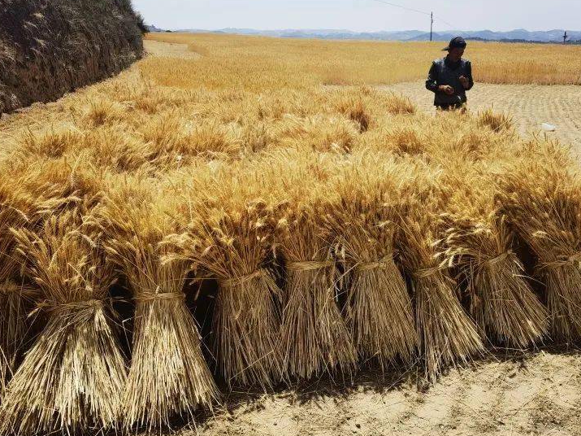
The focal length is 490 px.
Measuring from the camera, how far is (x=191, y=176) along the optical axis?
2.70 metres

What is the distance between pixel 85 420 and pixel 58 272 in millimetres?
655

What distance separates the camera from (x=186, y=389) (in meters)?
2.26

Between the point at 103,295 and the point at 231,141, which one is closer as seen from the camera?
the point at 103,295

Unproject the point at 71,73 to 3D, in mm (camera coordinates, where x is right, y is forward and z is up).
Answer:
(-6372, 14579, 4225)

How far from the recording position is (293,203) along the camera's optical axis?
2.45m

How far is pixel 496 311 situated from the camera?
8.60 feet

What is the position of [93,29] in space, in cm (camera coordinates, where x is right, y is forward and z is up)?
(-684, 1726, 654)

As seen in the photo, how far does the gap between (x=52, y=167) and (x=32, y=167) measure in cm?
9

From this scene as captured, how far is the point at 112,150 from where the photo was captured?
378 cm

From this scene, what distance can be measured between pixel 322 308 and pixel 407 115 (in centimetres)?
376

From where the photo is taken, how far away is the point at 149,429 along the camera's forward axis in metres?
2.19

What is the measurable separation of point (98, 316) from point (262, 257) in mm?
788

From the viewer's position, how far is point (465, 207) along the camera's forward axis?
2.58 metres

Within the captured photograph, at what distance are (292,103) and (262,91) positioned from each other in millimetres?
3329

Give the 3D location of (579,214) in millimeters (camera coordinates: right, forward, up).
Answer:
(1556, 2535, 20)

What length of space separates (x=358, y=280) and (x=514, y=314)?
0.91 m

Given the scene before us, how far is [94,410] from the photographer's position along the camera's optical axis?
2.15 metres

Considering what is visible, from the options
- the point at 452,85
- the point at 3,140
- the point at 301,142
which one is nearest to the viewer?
the point at 301,142

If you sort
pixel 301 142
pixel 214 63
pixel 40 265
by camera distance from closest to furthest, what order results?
pixel 40 265, pixel 301 142, pixel 214 63

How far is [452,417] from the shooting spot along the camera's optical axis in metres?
2.17

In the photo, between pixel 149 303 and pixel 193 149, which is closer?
pixel 149 303

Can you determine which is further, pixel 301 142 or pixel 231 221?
pixel 301 142
